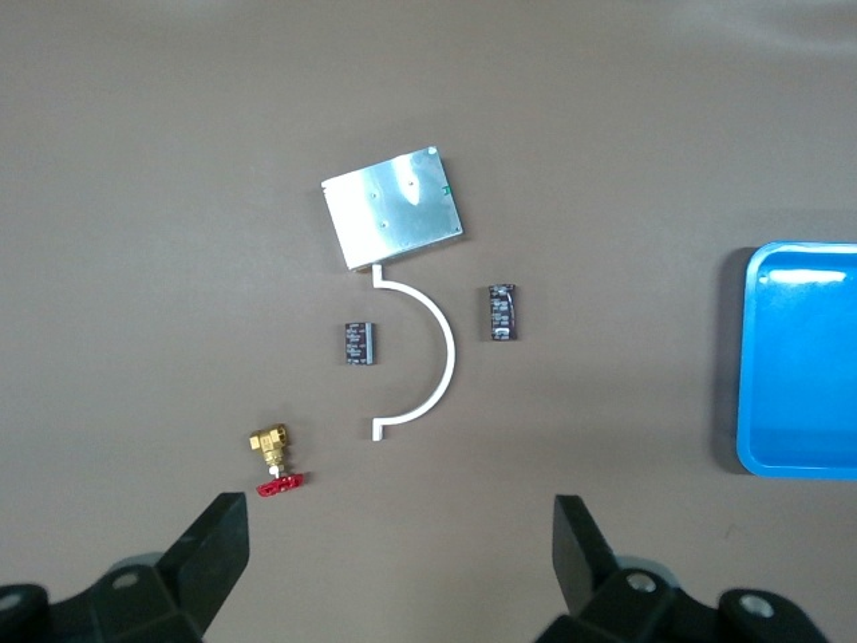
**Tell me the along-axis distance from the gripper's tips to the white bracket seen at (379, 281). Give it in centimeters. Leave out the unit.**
41.9

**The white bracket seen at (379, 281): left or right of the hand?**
left

